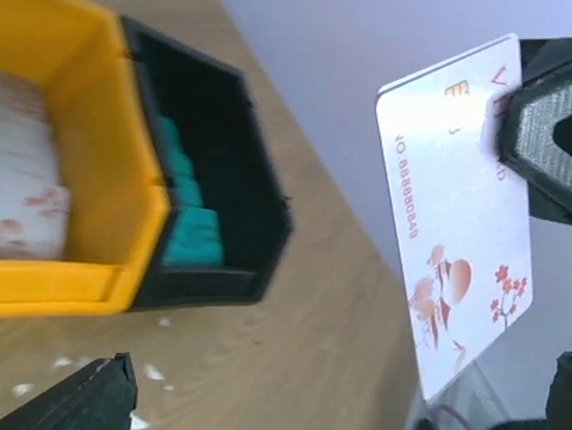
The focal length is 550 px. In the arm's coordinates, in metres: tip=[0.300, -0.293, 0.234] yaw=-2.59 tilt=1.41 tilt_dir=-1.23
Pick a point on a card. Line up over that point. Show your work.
Card: pixel (459, 203)
Going straight down, the gripper lands: below the image
Error right in the image ≈ 0.025 m
Error up in the image ≈ 0.055 m
Image right, in the arm's axes = (cos(yaw), sin(yaw)) = (cos(-2.59), sin(-2.59)) = (-0.852, -0.524)
Image up, in the arm's axes = (-sin(yaw), cos(yaw)) = (0.524, -0.852)
Move = error right × image right + error up × image up = 0.025 × (-0.852, -0.524) + 0.055 × (0.524, -0.852) = (0.008, -0.060) m
New position = tip + move = (0.300, -0.293) + (0.008, -0.060) = (0.308, -0.353) m
Distance to move = √(0.008² + (-0.060)²) = 0.061 m
Lined up to begin with (within 0.02 m)? 0.061 ≥ 0.02, so no
